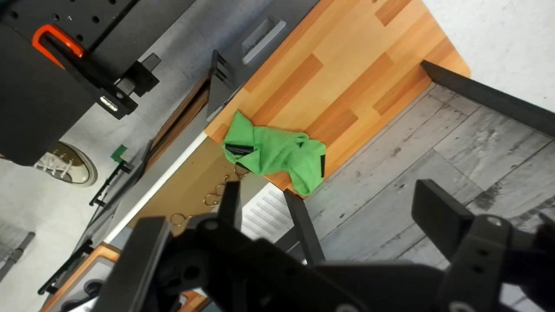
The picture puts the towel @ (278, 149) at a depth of 555 millimetres.
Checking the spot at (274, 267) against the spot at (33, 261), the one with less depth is the spot at (274, 267).
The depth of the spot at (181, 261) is 109 millimetres.
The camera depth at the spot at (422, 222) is 153 millimetres.
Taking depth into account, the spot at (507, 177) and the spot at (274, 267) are 362 millimetres apart.
